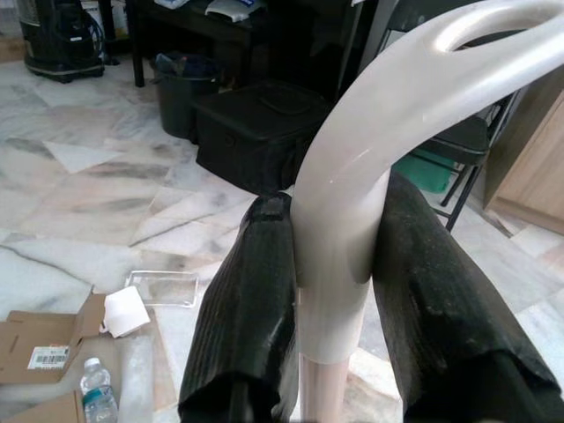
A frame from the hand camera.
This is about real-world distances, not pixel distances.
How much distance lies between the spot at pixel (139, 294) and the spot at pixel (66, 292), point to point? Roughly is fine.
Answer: 7 inches
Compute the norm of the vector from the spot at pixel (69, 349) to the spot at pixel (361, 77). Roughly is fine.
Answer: 32 inches
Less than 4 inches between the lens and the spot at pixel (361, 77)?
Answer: Yes
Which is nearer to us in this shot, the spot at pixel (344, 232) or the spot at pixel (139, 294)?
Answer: The spot at pixel (344, 232)
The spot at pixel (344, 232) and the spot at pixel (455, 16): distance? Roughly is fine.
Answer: 2 inches
